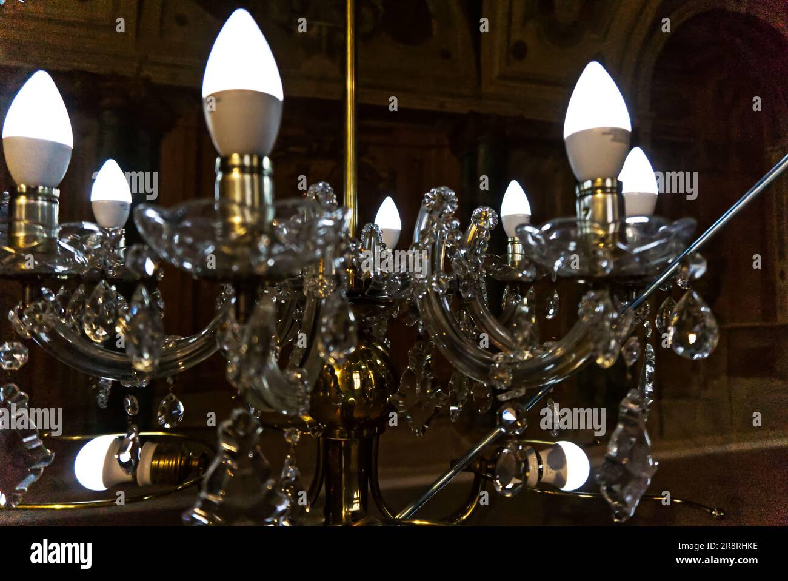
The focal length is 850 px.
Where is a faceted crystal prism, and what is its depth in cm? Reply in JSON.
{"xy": [628, 459], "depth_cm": 44.9}
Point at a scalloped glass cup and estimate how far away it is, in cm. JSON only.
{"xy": [239, 236], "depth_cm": 37.7}
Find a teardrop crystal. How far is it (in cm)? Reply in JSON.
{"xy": [144, 332], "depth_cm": 40.8}
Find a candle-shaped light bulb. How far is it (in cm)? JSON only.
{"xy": [242, 89], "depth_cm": 41.7}
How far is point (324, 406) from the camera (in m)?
0.622
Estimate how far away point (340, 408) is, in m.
0.621
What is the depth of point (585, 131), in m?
0.478
